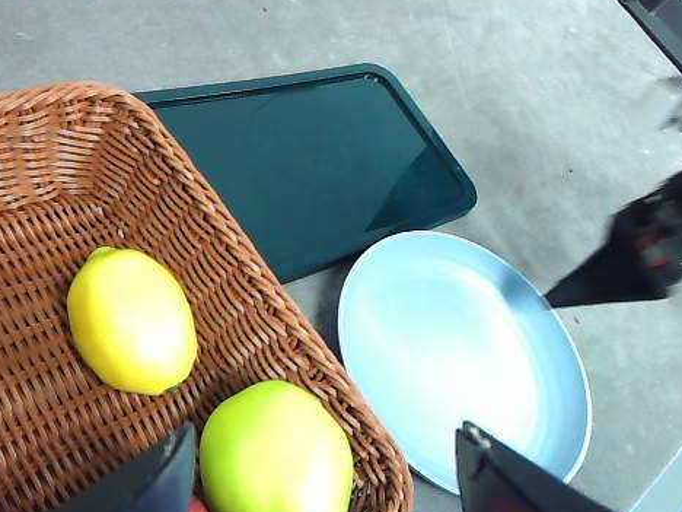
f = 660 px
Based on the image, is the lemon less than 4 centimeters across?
No
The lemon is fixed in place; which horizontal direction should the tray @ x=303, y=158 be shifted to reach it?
left
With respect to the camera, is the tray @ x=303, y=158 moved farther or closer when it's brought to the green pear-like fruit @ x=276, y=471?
closer
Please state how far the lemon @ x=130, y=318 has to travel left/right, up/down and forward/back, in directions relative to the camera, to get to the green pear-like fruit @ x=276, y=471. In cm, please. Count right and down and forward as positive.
[6.9, 6.4, -2.6]
